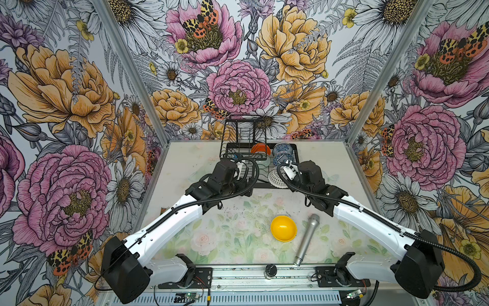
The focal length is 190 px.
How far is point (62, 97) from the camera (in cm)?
58.2
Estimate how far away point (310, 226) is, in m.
0.860
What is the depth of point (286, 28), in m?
0.809
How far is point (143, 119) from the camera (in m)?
1.030
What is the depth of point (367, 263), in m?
0.576
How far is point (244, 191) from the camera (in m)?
0.694
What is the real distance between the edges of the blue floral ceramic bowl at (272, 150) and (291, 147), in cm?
11.4
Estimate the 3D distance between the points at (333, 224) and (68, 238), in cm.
100.0
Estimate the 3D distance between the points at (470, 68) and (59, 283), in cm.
139.8
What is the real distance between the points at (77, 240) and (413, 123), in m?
1.314
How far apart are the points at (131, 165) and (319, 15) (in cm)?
104.4
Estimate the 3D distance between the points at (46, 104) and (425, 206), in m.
1.305
